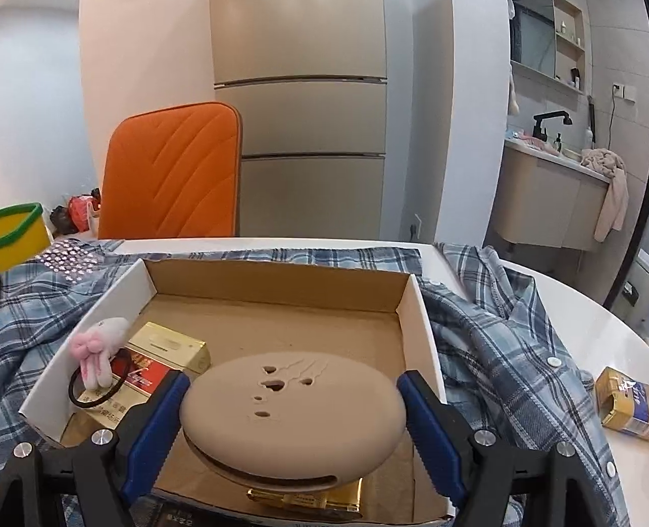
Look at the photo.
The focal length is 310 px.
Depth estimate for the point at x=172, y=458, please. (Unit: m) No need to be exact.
0.14 m
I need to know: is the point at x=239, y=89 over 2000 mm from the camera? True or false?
false
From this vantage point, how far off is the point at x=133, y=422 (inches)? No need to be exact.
3 in
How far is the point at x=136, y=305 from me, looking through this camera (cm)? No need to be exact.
24 cm
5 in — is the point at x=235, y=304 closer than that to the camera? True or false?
false
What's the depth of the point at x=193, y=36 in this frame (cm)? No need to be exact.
106 cm
